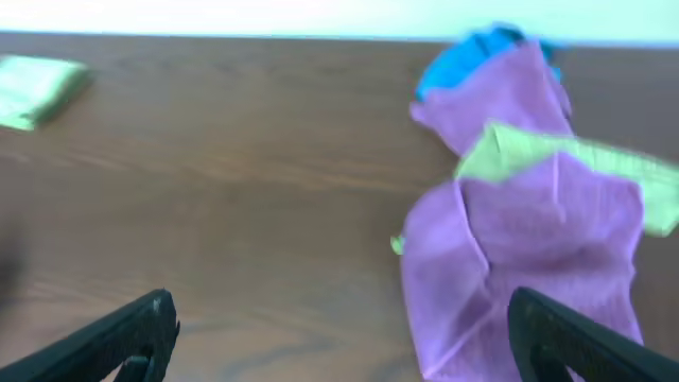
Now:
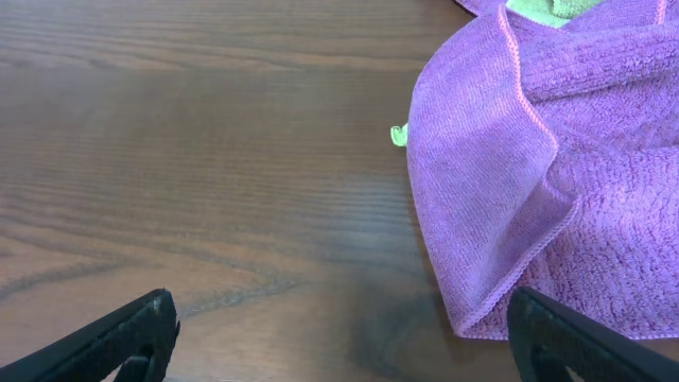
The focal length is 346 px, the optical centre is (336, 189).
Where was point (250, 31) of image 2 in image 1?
[297, 152]
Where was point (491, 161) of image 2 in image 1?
[448, 275]
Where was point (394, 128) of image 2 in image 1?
[393, 239]
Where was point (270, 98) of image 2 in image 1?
[312, 209]
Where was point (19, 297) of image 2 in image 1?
hidden
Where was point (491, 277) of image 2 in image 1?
[445, 345]
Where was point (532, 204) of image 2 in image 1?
[470, 303]
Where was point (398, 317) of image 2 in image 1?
[392, 366]
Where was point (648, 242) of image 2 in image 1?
hidden
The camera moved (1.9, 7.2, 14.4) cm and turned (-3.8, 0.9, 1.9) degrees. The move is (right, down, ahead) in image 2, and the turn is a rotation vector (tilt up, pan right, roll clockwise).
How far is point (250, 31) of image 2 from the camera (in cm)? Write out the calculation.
Match in image 1: (297, 152)
Lens distortion: small
Without the rotation = (297, 152) rotated by (3.8, -0.9, -1.9) degrees = (289, 130)
Disparity in y = 130 − 31 = 99 px
Pixels from centre = 130 − 189 = -59 px
Depth = (focal length × move down − pixels from centre × move ahead) ÷ disparity = (346 × 7.2 − (-59) × 14.4) ÷ 99 = (2491.2 − (-849.6)) ÷ 99 = 3340.8 ÷ 99 = 33.7 cm
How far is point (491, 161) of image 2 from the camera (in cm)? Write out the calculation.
Match in image 1: (448, 275)
Lens distortion: small
Without the rotation = (448, 275) rotated by (3.8, -0.9, -1.9) degrees = (443, 247)
Disparity in y = 247 − 161 = 86 px
Pixels from centre = 247 − 189 = 58 px
Depth = (focal length × move down − pixels from centre × move ahead) ÷ disparity = (346 × 7.2 − 58 × 14.4) ÷ 86 = (2491.2 − 835.2) ÷ 86 = 1656 ÷ 86 = 19.3 cm
